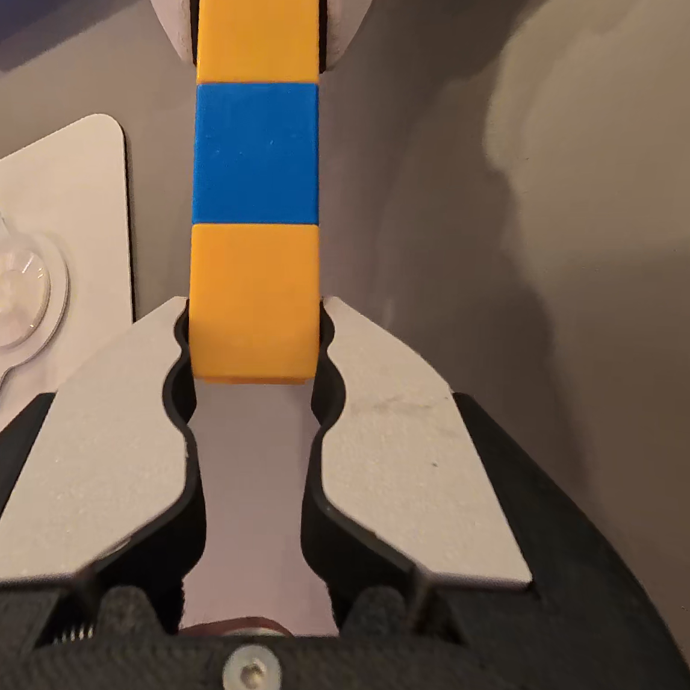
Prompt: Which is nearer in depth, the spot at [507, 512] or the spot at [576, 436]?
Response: the spot at [507, 512]

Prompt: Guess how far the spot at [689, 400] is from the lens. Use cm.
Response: approx. 19 centimeters

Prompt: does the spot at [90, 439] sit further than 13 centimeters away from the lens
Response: no

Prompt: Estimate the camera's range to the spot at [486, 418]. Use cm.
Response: approx. 9 centimeters

